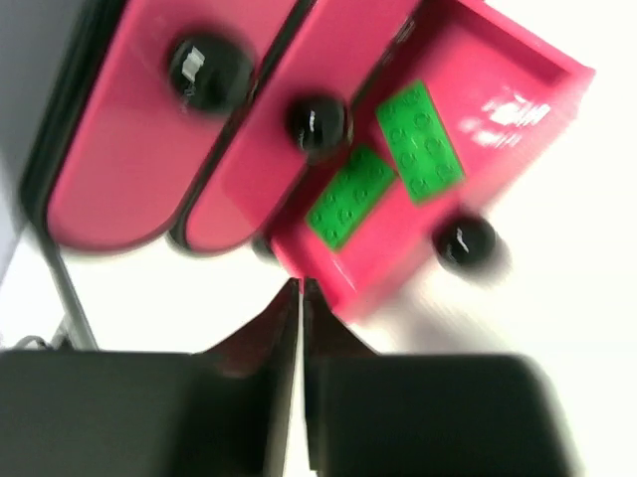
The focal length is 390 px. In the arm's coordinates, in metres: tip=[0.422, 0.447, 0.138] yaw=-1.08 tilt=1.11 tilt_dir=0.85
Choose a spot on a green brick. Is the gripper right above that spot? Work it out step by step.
Green brick: pixel (421, 148)
Going straight down, the gripper lands at: (380, 288)
Offset right in the image ~ 0.017 m
Offset up in the image ~ 0.078 m
Image right, in the arm's axes = (cos(yaw), sin(yaw)) = (cos(-1.08), sin(-1.08)) = (0.471, -0.882)
Image up, in the arm's axes = (-sin(yaw), cos(yaw)) = (0.882, 0.471)
Move = offset right * image right + offset up * image up = 0.017 * (0.471, -0.882) + 0.078 * (0.882, 0.471) = (0.077, 0.022) m
New position = tip + move = (0.422, 0.447) + (0.077, 0.022) = (0.499, 0.469) m
Length of the move = sqrt(0.077**2 + 0.022**2) = 0.080 m
Lined up (within 0.02 m)? 0.080 >= 0.02, so no
